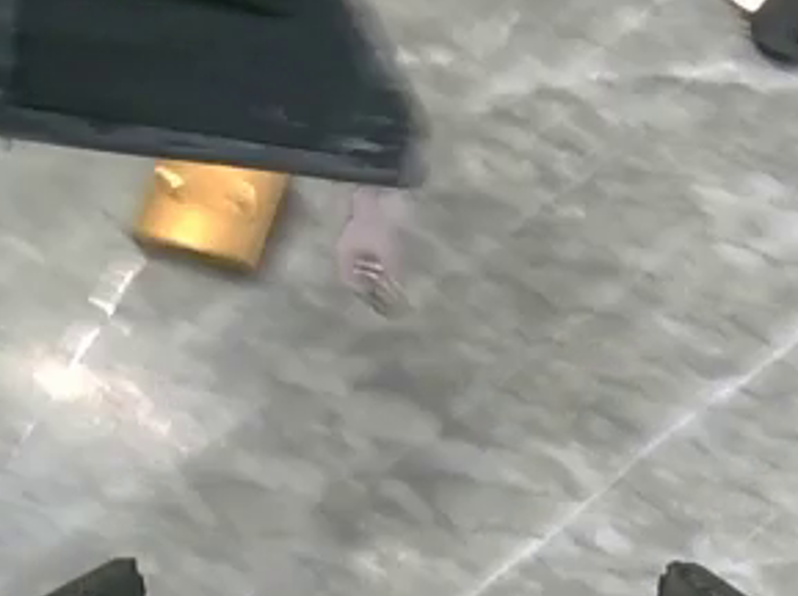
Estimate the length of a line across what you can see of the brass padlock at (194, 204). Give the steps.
Real span ≈ 3.4 cm
Edge pixels: (151, 193), (271, 225)
Span in the image = √((271 − 151)² + (225 − 193)²) = 124 px
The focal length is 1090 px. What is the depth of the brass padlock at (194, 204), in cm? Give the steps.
Depth = focal length × real span / span in the image = 1090 × 3.4 / 124 = 29.9 cm
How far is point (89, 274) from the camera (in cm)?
30.6
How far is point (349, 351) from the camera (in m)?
0.30
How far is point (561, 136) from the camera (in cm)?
31.6
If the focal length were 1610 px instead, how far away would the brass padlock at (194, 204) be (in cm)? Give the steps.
Depth = focal length × real span / span in the image = 1610 × 3.4 / 124 = 44.1 cm
